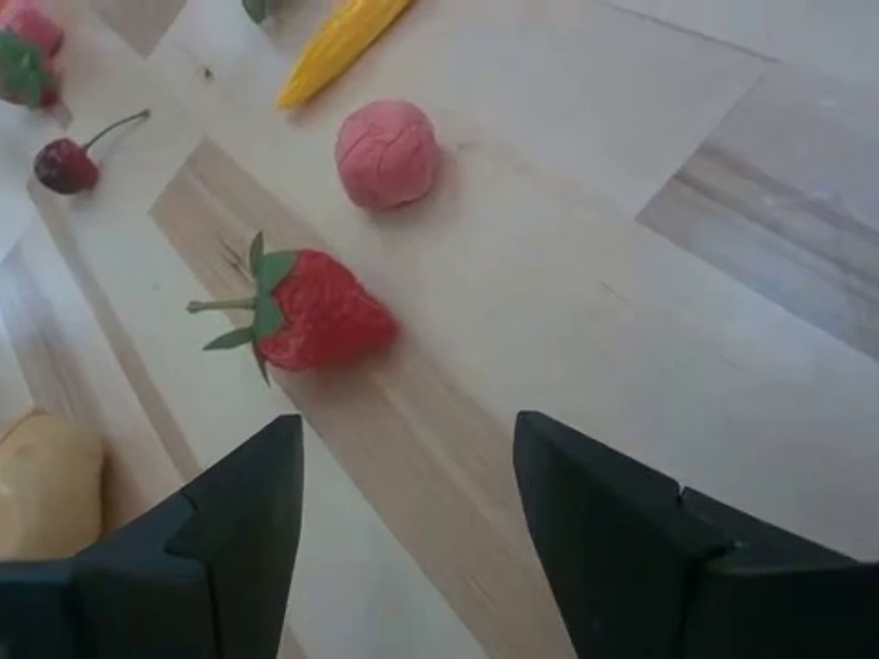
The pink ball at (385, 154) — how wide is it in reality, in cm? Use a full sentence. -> Measured across, the pink ball at (385, 154) comes to 2.7 cm.
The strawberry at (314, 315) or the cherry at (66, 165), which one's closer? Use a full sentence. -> Between the cherry at (66, 165) and the strawberry at (314, 315), the one that comes first in depth is the strawberry.
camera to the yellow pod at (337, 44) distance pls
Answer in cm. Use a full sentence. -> The depth of the yellow pod at (337, 44) is 19.0 cm.
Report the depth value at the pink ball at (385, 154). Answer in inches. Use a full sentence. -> The distance between the lens and the pink ball at (385, 154) is 6.0 in.
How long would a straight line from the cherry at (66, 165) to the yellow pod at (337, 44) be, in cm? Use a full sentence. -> The 3D distance between the cherry at (66, 165) and the yellow pod at (337, 44) comes to 13.2 cm.
